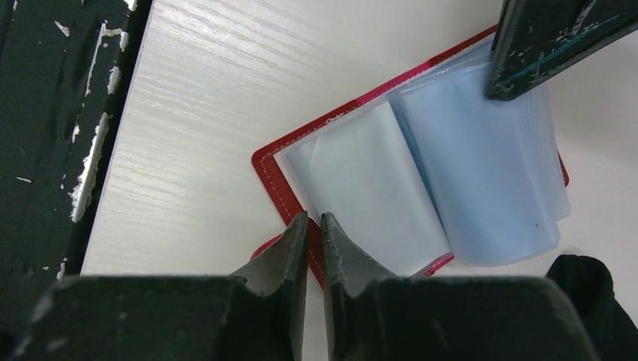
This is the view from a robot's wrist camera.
After flipping this image so left swaps with right, is the black cloth @ column 578, row 272 on the left or right?

left

Should a rope on the wallet be pulled leftwards to centre it in the frame?

yes

Sweeping left in the camera image, does the gripper travel away from or toward the wallet?

away from

